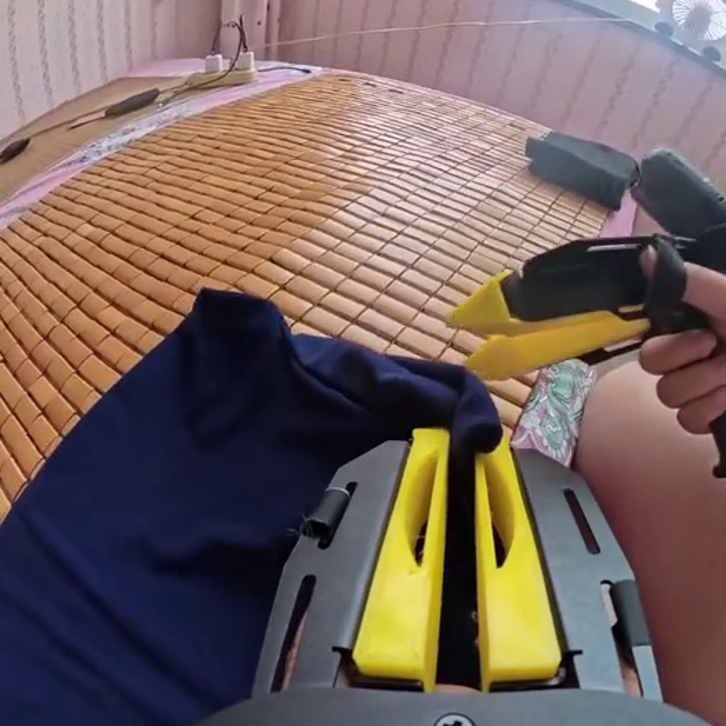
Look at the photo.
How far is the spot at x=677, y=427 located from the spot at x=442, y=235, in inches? 13.9 in
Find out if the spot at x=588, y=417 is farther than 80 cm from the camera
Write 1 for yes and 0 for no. 0
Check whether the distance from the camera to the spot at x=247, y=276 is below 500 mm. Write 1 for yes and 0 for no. 1
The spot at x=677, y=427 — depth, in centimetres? 22.0 cm
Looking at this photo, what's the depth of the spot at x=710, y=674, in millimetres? 108 mm
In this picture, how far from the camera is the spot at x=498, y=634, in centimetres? 5.4 cm
